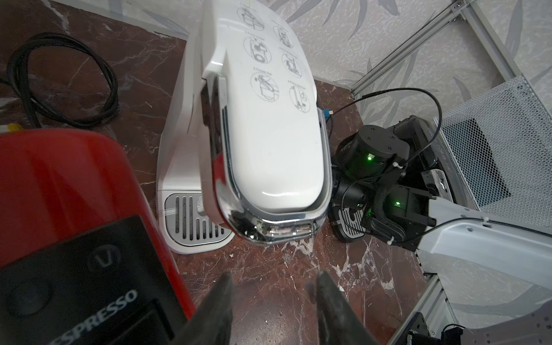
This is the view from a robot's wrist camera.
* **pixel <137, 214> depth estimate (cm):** 11.0
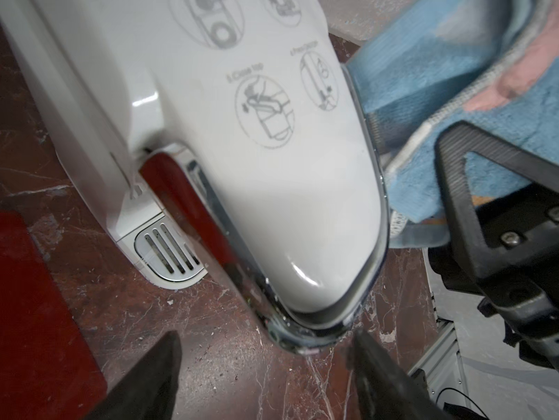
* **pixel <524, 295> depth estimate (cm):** 12.0
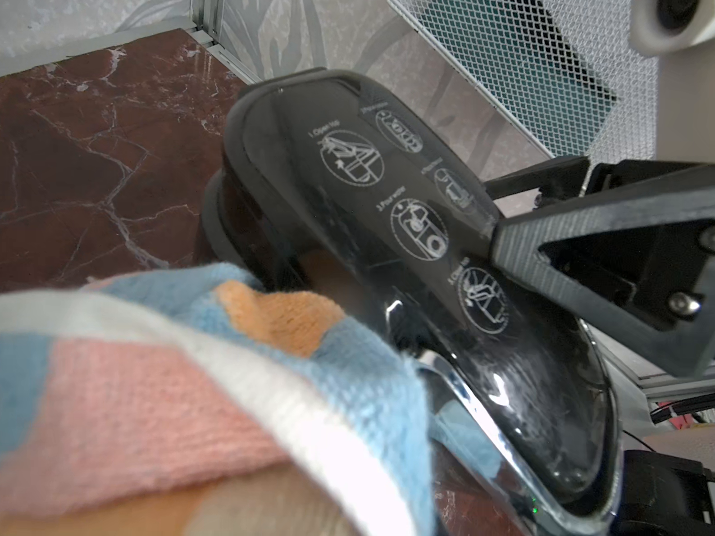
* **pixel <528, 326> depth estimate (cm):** 10.8
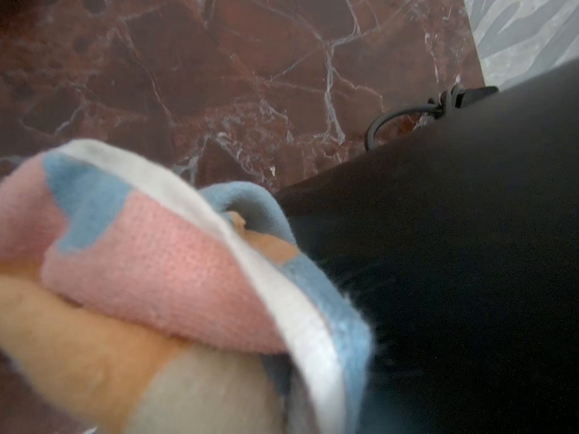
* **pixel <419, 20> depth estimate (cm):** 27.9
